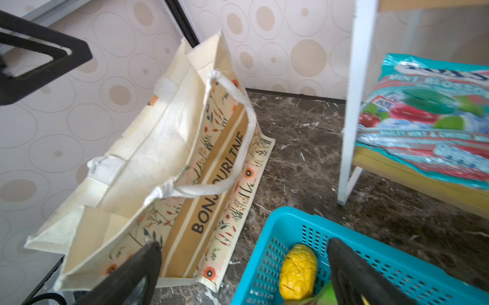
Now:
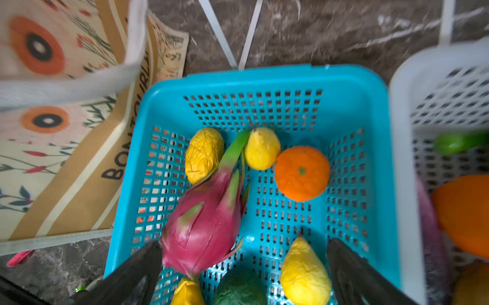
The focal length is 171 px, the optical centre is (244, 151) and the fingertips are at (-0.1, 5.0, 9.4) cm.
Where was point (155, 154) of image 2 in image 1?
[267, 261]
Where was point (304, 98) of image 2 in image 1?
[428, 290]
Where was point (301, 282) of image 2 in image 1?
out of view
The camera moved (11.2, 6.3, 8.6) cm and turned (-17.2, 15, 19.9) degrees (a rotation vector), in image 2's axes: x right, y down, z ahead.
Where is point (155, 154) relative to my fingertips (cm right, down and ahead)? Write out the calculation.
Match in image 1: (267, 261)
Lens distortion: small
With the camera's turn undone = (267, 261) rotated by (17.2, -15, -19.9) degrees = (245, 193)
Disparity in x = 245 - 155 = 90 px
Pixels from centre = 245 - 244 = 1 px
Depth = (focal length * move right - pixels from centre * move ahead) / disparity = (171 * 11.2 - 1 * 8.6) / 90 = (1915.2 - 8.6) / 90 = 1906.6 / 90 = 21.2 cm
Right of the camera = (x - centre x) * depth / focal length = (155 - 244) * 21.2 / 171 = -11.0 cm
Down from the camera = (y - centre y) * depth / focal length = (154 - 151) * 21.2 / 171 = 0.4 cm
From the fingertips = (right, down, depth) - fingertips = (-11.0, 0.4, 21.2) - (-0.1, 5.0, 9.4) = (-10.9, -4.6, 11.8) cm
If I closed now, would that point be between the fingertips? no
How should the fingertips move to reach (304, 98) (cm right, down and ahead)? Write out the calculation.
Match in image 1: (428, 290)
Lens distortion: small, but non-square pixels can throw off triangulation
Depth: about 18.9 cm
Right of the camera: about 6.6 cm
Down from the camera: about -5.4 cm
From the fingertips = (right, down, depth) - fingertips = (6.6, -5.4, 18.9) - (-0.1, 5.0, 9.4) = (6.7, -10.4, 9.5) cm
If I closed now, would that point be between the fingertips? no
